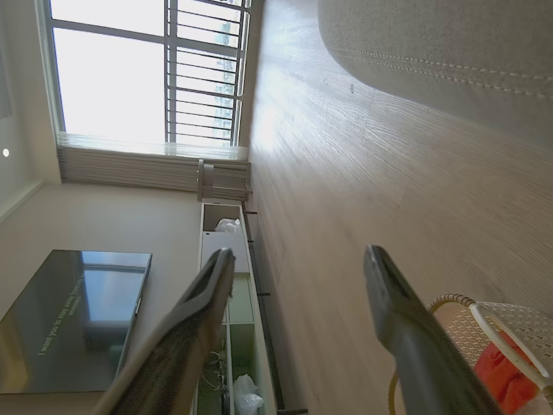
> Report the depth value at the spot at pixel <84, 122>. I need it in feet. Return JSON.
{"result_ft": 12.0}
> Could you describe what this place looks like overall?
This is a bright living room seen sideways, with a wood-look floor, a large window and a curtain gathered beside it. A dark screen is on the pale wall above a long, low cabinet, and a grey upholstered piece of furniture sits across from it. Two dark gripper fingers reach into the view, and a basket with something red inside is near a corner.
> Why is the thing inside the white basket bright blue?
It isn't blue; the item visible in the basket is red-orange.
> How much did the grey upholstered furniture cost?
The photo gives no way to tell its price.
